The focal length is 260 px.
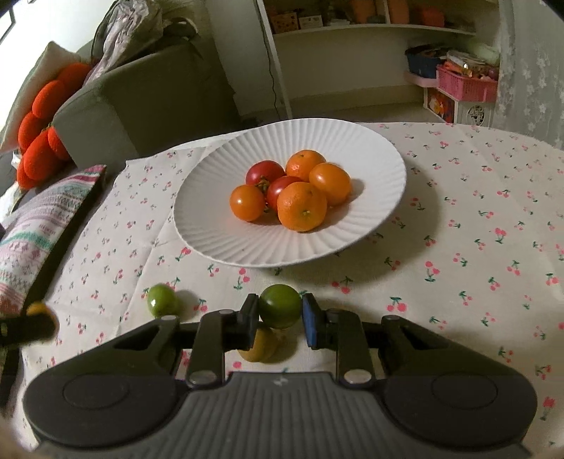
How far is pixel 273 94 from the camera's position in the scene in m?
1.09

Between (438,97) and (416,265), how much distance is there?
116.9 centimetres

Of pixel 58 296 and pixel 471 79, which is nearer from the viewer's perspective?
pixel 58 296

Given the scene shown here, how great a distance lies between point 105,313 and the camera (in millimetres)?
218

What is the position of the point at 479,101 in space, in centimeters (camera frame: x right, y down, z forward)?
(81.5, -56.4, 72.3)

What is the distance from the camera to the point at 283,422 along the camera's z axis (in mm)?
43

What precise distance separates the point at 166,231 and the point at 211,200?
75 mm

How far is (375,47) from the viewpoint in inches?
36.76

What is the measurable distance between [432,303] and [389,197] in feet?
0.27

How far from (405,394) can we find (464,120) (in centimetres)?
120.3

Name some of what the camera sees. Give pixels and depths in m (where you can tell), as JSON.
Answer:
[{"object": "plate", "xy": [219, 219], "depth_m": 0.232}, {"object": "yellow fruit", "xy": [259, 346]}, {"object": "grey sofa", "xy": [141, 106], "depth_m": 0.422}, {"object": "orange plush", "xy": [39, 141]}, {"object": "dark green tomato", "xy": [280, 305], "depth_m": 0.129}, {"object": "light green tomato", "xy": [162, 299], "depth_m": 0.189}]

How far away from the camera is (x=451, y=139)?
0.28 m

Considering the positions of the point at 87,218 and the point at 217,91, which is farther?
the point at 217,91

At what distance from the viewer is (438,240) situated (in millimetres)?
190

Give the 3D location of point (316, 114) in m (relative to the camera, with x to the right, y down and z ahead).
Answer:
(0.177, -0.608, 1.167)

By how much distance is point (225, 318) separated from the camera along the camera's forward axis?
3.81 inches

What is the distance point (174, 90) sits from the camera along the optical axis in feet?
1.76

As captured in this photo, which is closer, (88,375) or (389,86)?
(88,375)
